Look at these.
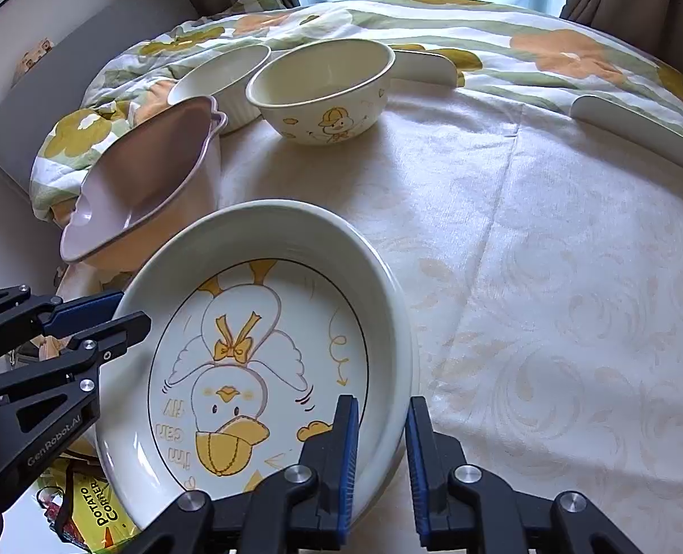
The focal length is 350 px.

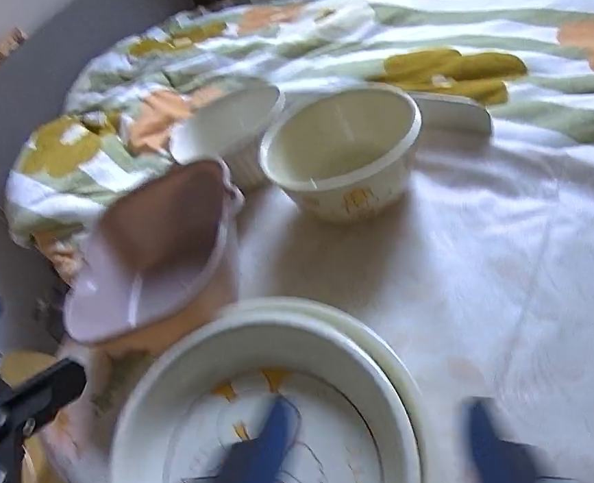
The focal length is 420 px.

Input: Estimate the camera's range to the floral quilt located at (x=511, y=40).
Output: 695 millimeters
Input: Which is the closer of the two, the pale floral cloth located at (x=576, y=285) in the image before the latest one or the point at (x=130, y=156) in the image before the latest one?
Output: the pale floral cloth located at (x=576, y=285) in the image before the latest one
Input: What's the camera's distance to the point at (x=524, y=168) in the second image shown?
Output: 271 millimeters
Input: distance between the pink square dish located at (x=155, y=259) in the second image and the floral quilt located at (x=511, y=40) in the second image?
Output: 757 millimeters
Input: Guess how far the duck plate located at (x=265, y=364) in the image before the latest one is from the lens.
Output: 161 millimeters
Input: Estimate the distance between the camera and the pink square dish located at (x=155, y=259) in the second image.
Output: 370 millimeters
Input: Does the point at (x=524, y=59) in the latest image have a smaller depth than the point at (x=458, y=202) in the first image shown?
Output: no
